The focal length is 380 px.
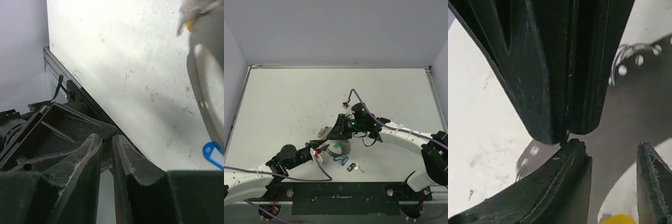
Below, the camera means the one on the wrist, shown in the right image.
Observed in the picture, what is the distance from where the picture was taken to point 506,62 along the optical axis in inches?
5.52

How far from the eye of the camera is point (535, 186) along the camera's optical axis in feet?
0.322

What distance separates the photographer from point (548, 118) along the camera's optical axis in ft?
0.429

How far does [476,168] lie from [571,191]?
0.332 metres

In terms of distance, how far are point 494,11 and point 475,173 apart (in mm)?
318

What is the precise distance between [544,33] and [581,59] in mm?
24

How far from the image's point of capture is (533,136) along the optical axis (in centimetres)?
13.8

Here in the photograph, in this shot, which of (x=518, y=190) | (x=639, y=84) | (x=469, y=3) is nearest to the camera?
(x=518, y=190)

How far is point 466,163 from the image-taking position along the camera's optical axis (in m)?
0.448

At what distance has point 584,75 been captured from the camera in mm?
143

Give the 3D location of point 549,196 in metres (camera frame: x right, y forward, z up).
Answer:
(-0.002, 0.092, -0.020)

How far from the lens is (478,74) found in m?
0.529

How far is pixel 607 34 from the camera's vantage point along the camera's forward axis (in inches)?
5.45

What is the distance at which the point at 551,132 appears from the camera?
0.133 m

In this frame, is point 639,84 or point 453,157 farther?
point 453,157

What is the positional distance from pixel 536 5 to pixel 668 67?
0.286ft

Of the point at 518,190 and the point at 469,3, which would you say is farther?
the point at 469,3

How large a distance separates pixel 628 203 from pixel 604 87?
0.486 feet

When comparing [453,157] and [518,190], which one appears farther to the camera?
[453,157]

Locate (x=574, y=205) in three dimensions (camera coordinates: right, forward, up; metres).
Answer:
(0.005, 0.120, -0.029)

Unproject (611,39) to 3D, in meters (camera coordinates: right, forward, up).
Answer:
(0.019, 0.141, 0.027)

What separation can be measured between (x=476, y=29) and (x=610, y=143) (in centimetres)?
9.8

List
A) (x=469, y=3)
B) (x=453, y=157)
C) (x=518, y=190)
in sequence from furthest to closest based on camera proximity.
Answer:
(x=453, y=157) → (x=469, y=3) → (x=518, y=190)
